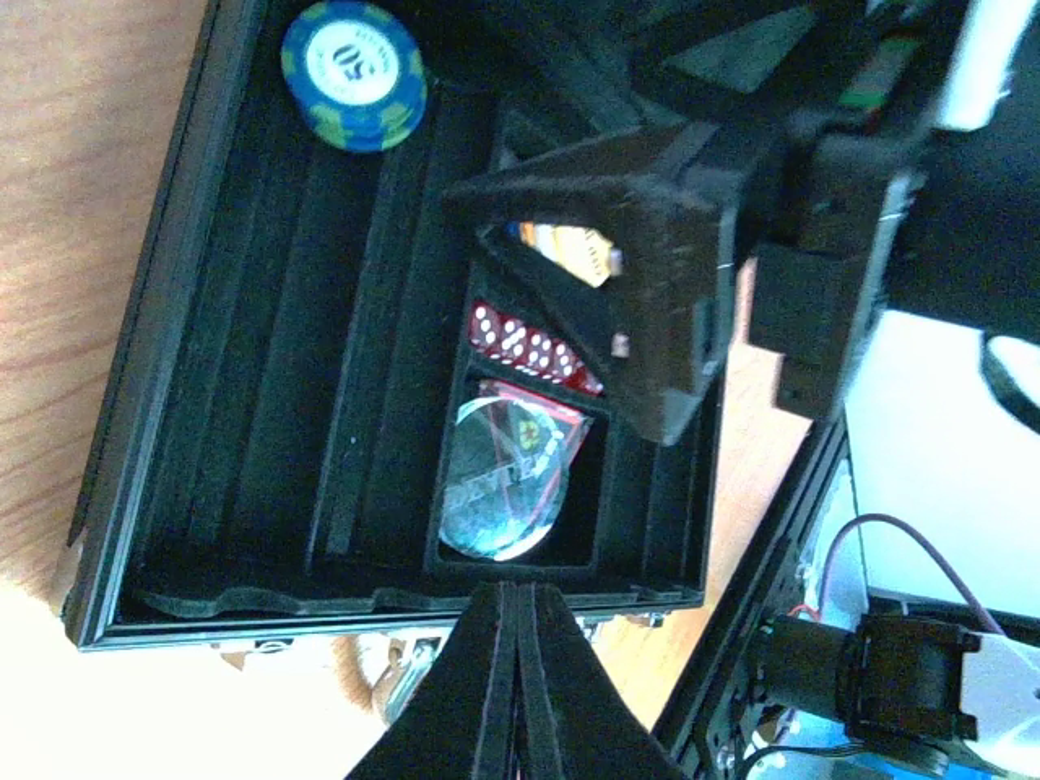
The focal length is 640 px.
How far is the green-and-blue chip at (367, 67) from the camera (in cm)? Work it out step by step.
Actual size ≈ 4.0 cm
Edge pixels: (297, 103), (415, 44)
Apparent size = √((415 - 297)² + (103 - 44)²) = 132 px
Depth = focal length × actual size / apparent size = 640 × 4.0 / 132 = 19.4 cm
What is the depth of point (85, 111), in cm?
15.4
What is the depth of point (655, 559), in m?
0.332
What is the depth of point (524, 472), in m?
0.249
